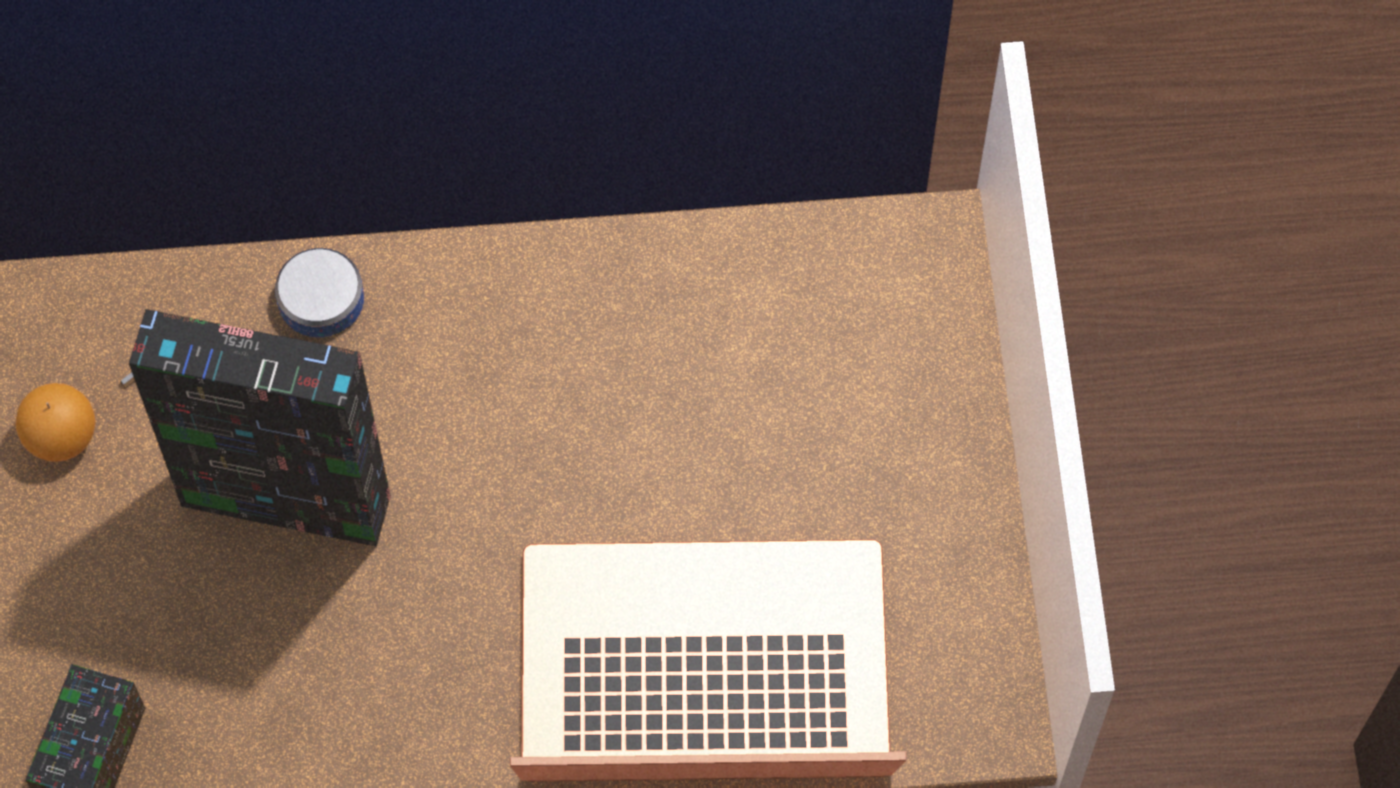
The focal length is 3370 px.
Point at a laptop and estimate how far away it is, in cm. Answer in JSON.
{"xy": [704, 661], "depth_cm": 315.1}
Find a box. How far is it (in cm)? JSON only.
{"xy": [263, 426], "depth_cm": 298.8}
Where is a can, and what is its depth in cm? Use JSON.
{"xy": [319, 292], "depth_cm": 327.9}
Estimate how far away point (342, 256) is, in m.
3.295
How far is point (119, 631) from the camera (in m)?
3.174
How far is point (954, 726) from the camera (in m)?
3.138
